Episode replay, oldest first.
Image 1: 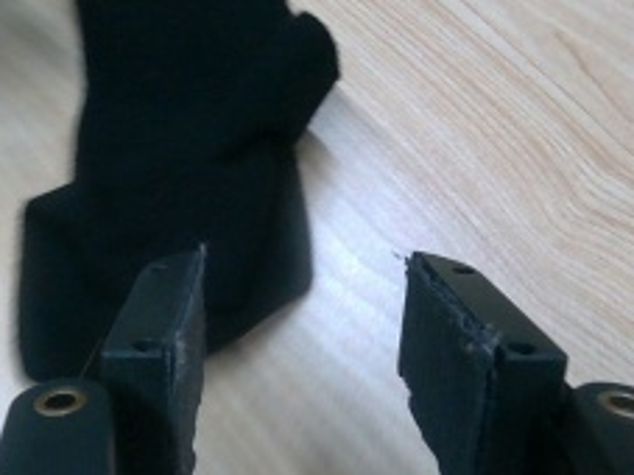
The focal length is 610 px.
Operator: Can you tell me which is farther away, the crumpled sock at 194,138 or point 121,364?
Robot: the crumpled sock at 194,138
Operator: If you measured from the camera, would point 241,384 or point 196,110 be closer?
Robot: point 241,384
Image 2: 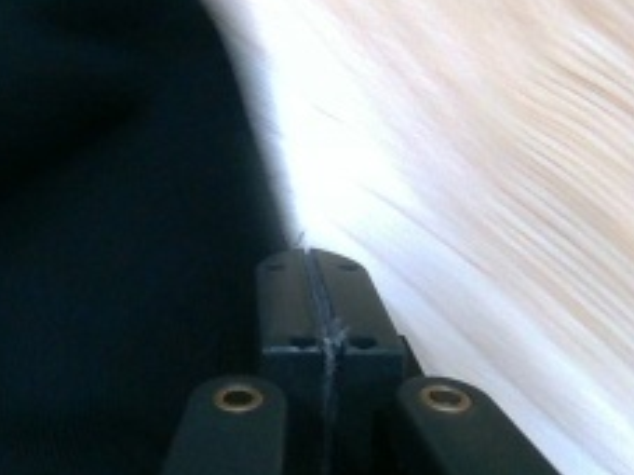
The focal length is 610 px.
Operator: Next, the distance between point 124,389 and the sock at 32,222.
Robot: 3.2 cm
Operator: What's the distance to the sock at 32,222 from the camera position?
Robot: 9.6 cm
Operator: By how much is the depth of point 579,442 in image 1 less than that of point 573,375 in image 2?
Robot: 4.9 cm
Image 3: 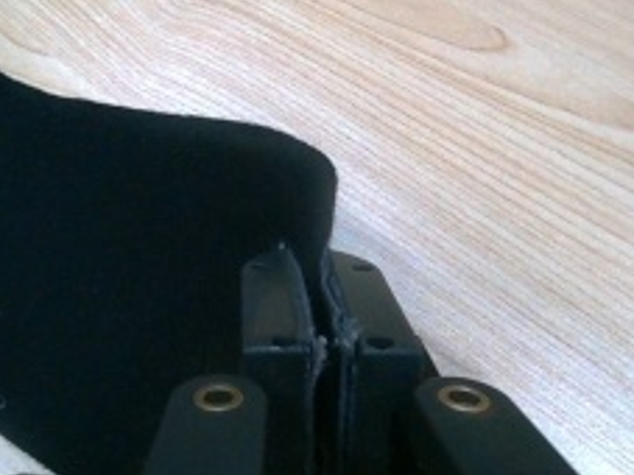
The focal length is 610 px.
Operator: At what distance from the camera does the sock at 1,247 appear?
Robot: 14.5 cm
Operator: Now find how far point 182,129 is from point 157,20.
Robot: 5.3 cm
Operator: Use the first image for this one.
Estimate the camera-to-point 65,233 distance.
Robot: 15.9 cm
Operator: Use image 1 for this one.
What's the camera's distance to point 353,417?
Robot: 14.9 cm
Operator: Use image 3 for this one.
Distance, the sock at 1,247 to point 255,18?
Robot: 10.7 cm
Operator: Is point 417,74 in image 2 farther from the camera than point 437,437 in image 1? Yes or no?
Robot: yes
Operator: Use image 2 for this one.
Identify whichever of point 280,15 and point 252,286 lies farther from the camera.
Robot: point 280,15
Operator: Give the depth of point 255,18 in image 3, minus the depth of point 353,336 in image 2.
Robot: 11.7 cm
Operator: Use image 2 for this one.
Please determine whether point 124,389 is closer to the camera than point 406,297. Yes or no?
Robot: yes
